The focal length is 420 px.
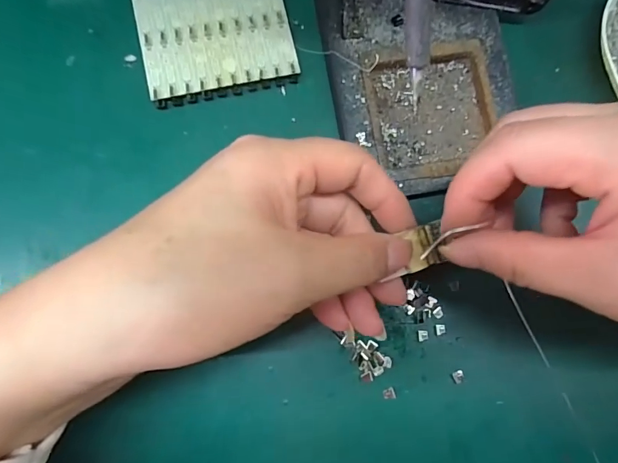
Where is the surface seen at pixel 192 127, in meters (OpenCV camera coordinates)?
(-0.062, -0.057, 0.238)

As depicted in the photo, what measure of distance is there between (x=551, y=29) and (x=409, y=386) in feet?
0.74

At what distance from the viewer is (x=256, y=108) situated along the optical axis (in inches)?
9.31

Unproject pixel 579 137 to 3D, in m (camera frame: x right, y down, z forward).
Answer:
(0.079, -0.027, 0.110)

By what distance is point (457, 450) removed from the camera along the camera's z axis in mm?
203

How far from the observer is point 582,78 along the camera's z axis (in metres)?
0.22

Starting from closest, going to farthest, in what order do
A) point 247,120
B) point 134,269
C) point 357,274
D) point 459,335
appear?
point 134,269, point 357,274, point 459,335, point 247,120

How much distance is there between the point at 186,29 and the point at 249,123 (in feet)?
0.20

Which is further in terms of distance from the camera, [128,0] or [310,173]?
[128,0]

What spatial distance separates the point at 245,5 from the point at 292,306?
0.19 meters

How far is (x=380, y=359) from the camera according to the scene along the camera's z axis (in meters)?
0.21

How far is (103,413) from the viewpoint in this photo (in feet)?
0.65

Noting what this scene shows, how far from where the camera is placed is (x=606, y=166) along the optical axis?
106 mm

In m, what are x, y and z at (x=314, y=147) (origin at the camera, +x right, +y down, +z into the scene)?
(0.003, -0.032, 0.157)

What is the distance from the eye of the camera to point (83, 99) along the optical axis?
0.24 metres

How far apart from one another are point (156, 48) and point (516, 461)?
28.9cm

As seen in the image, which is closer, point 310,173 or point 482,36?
point 310,173

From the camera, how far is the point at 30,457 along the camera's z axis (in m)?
0.16

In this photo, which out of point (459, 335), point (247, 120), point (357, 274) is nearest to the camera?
point (357, 274)

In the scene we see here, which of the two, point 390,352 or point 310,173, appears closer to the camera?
point 310,173

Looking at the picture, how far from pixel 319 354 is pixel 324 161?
106 millimetres

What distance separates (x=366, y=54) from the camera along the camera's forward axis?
8.80 inches

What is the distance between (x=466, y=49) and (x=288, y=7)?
106 mm
